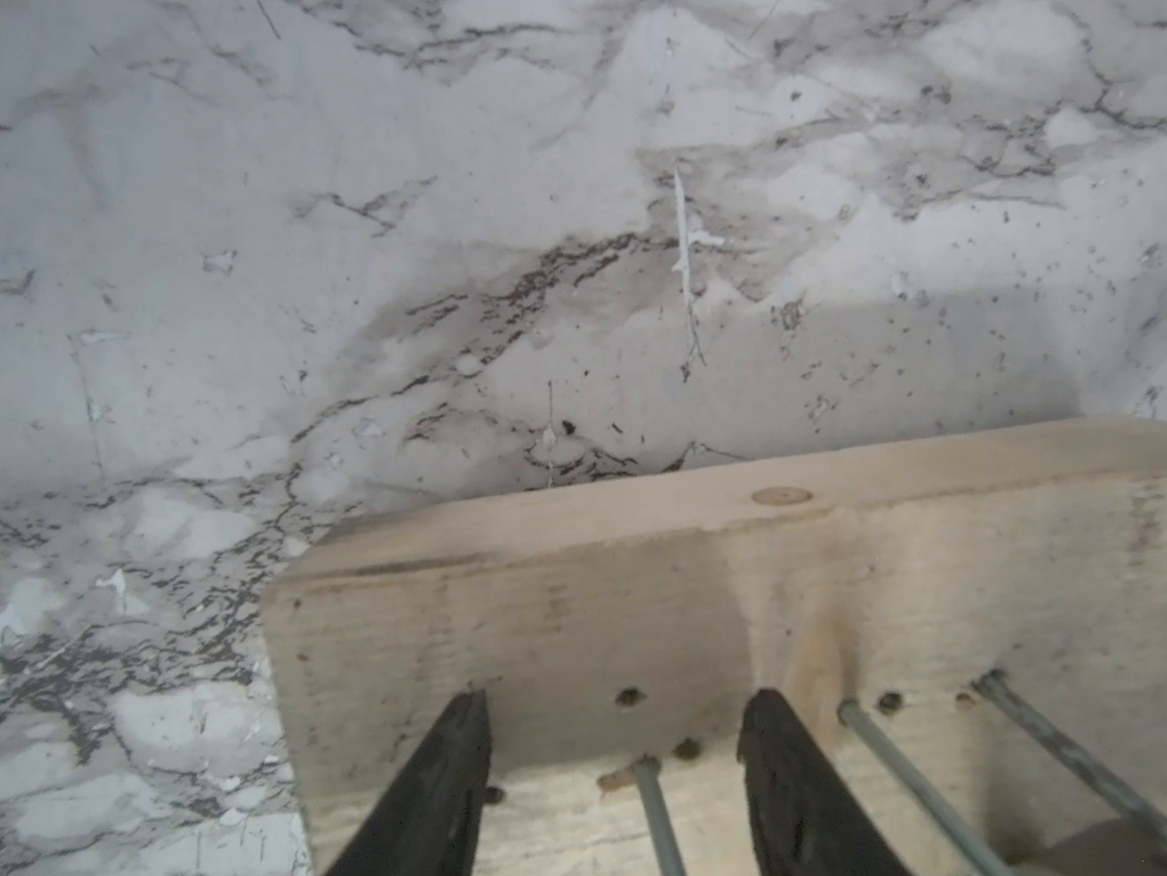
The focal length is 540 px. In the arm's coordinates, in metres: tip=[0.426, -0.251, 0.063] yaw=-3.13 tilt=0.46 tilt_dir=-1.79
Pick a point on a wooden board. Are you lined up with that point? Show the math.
Wooden board: at (1082, 554)
Spot straight below the gripper: (605, 714)
Error right in the picture ~ 0.089 m
Error up in the picture ~ 0.025 m
Picture right, in the arm's axes = (cos(yaw), sin(yaw)) = (cos(-3.13), sin(-3.13)) = (-1.000, -0.012)
Picture up, in the arm's axes = (-sin(yaw), cos(yaw)) = (0.012, -1.000)
Move = error right * picture right + error up * picture up = 0.089 * (-1.000, -0.012) + 0.025 * (0.012, -1.000) = (-0.089, -0.026) m
Target = tip + move = (0.426, -0.251) + (-0.089, -0.026) = (0.337, -0.277) m
Distance to move = sqrt((-0.089)**2 + (-0.026)**2) = 0.093 m
Lined up (within 0.02 m)? 0.093 >= 0.02, so no
